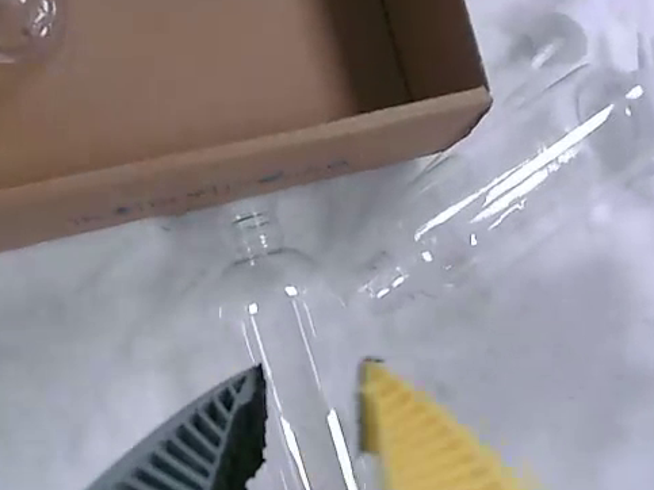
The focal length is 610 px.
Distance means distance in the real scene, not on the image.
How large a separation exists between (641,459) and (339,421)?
11.1cm

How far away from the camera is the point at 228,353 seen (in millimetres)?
201

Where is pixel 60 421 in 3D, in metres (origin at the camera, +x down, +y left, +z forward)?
(0.056, 0.084, 0.189)

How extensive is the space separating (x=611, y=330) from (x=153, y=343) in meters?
0.163

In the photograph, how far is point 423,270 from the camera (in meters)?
0.217

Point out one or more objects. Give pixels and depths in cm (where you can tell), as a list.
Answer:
- cardboard box (198, 184): 17.3 cm
- clear bottle (278, 340)

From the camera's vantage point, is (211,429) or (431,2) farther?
(431,2)

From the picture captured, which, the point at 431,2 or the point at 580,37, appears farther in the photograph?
the point at 580,37

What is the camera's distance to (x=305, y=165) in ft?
0.605

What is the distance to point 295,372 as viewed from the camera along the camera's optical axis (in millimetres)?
204

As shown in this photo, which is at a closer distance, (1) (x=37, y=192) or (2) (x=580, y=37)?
(1) (x=37, y=192)

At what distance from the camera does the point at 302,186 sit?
0.212 meters

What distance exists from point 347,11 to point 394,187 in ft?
0.220

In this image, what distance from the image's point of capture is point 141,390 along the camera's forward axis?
0.639ft

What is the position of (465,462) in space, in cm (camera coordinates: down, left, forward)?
(3.5, -2.2, 9.7)

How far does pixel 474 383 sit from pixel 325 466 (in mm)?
59

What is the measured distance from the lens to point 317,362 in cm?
20.6

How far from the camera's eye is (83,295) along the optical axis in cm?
19.7
